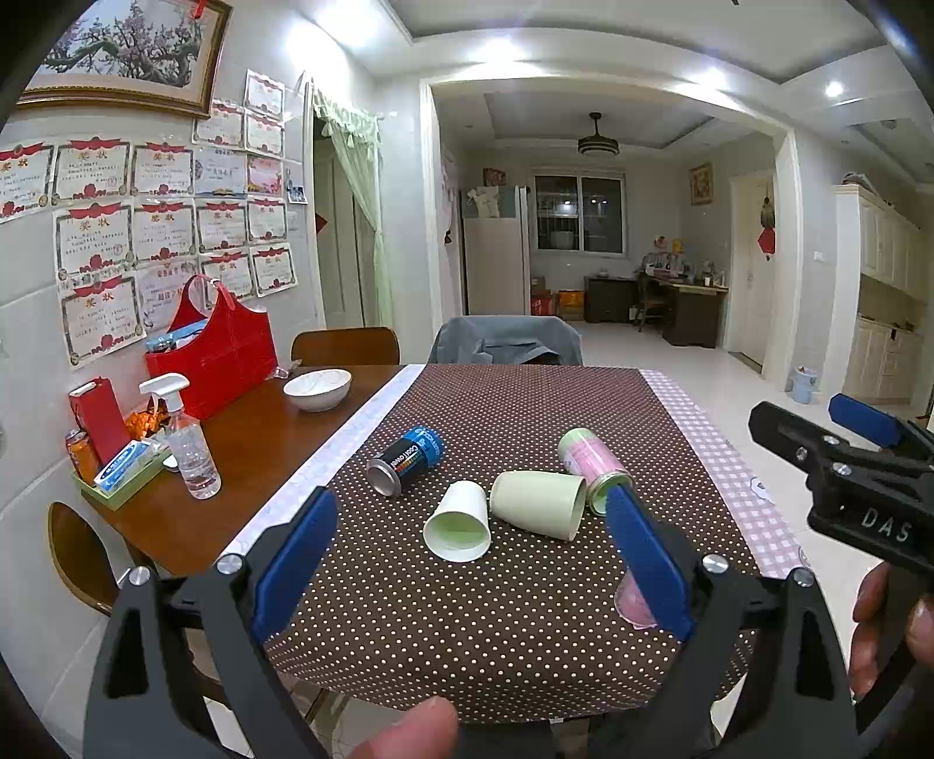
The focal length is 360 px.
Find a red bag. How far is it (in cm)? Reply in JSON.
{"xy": [232, 357], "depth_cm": 86.0}
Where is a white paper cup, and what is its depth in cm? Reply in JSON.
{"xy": [455, 533], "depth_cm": 39.9}
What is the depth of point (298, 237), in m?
1.440
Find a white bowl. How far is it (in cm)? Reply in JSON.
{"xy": [313, 383], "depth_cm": 84.9}
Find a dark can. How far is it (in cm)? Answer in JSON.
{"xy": [416, 452], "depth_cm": 51.1}
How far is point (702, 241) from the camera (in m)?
3.729
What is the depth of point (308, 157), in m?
1.400
